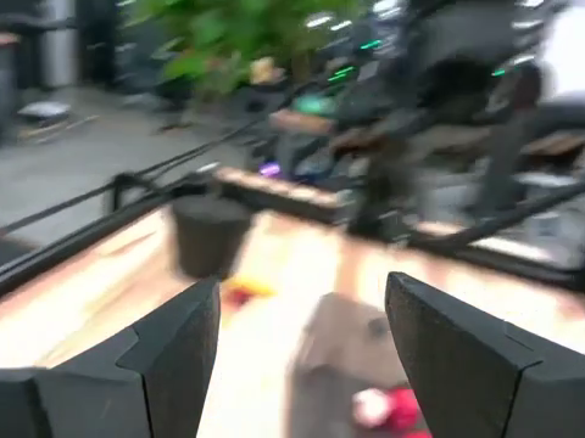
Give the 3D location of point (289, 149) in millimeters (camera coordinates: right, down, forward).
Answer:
(-23, -409, 2324)

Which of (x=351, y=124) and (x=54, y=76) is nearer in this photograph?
(x=351, y=124)

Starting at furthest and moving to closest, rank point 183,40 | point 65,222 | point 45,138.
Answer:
point 45,138
point 65,222
point 183,40

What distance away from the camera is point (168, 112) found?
555.8cm

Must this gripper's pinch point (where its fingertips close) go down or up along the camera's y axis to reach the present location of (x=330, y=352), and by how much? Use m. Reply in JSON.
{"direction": "down", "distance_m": 0.117}

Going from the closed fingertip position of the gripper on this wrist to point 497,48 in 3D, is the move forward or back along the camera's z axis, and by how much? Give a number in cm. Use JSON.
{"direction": "forward", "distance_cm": 16.2}

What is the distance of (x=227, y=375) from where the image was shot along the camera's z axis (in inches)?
14.78

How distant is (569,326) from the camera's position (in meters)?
0.618

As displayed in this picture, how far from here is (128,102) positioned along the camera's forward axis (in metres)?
5.525

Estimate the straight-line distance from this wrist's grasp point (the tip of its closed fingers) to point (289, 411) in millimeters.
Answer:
288

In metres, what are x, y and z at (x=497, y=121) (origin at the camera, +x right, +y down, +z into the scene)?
(0.149, -0.071, 0.298)

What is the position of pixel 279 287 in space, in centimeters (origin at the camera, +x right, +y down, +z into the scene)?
(-1.9, 9.4, 54.1)

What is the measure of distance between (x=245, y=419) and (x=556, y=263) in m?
0.727

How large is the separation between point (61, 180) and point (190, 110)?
2782 millimetres

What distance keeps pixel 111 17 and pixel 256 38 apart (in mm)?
5668

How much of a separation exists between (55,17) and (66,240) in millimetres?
5060

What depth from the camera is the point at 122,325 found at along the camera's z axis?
40.4cm

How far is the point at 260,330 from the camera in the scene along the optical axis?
0.449m

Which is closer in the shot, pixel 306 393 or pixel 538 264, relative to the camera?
pixel 306 393

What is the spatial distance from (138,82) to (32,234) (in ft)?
12.457

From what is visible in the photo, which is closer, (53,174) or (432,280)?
(432,280)

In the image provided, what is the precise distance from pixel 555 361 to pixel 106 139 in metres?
4.711

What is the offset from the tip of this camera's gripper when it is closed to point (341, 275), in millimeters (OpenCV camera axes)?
(72, 67, 504)

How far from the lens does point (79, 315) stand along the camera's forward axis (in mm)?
402

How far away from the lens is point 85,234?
0.532 m

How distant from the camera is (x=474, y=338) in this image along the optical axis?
0.229 ft

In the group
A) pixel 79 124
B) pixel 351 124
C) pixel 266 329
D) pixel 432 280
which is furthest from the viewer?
pixel 79 124
